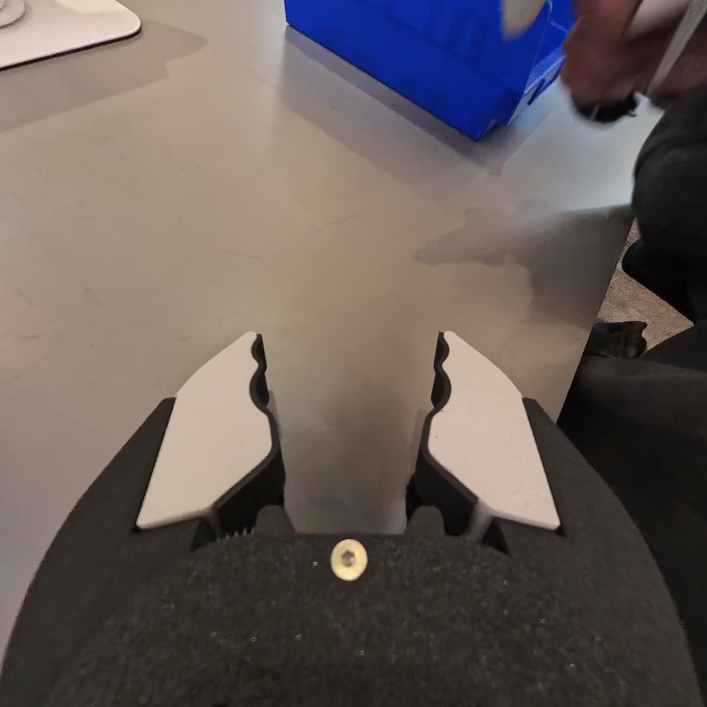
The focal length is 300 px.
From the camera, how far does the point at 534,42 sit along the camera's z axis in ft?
0.756

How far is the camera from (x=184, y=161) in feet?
0.746

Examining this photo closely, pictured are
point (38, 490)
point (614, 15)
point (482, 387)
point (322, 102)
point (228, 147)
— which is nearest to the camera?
point (482, 387)

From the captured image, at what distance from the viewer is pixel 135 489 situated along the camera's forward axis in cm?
6.3

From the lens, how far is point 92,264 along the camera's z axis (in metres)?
0.180

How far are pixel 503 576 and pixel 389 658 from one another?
0.069 ft

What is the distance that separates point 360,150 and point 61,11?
11.84 inches

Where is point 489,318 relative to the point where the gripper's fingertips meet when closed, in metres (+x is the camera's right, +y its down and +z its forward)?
(0.100, -0.016, 0.073)

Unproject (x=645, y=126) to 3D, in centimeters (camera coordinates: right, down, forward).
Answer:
(39.0, -30.3, 39.7)

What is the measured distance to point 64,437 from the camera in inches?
5.56

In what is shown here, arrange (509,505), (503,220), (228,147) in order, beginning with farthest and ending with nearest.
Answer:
(503,220), (228,147), (509,505)

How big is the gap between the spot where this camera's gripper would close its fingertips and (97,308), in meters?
0.148

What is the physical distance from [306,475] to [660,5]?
23.2 cm

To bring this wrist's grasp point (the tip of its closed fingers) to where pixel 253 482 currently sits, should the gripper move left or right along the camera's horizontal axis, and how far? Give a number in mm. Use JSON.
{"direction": "left", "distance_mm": 21}

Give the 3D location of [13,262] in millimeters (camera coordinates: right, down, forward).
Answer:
(-196, -52, 171)

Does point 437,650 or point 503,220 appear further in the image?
point 503,220

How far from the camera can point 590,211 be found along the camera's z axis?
294 millimetres

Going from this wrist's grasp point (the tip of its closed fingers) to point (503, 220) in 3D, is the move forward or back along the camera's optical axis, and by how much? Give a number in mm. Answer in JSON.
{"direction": "forward", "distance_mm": 122}

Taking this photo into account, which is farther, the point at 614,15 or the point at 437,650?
the point at 614,15

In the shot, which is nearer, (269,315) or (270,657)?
(270,657)

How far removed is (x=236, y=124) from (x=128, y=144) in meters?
0.086

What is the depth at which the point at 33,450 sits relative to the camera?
137 mm

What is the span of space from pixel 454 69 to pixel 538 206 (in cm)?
14.8

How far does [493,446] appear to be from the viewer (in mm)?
73

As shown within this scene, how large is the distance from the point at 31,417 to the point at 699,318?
0.484 meters

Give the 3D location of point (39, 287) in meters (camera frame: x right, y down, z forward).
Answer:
(-0.178, -0.038, 0.168)

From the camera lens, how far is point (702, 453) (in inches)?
5.73
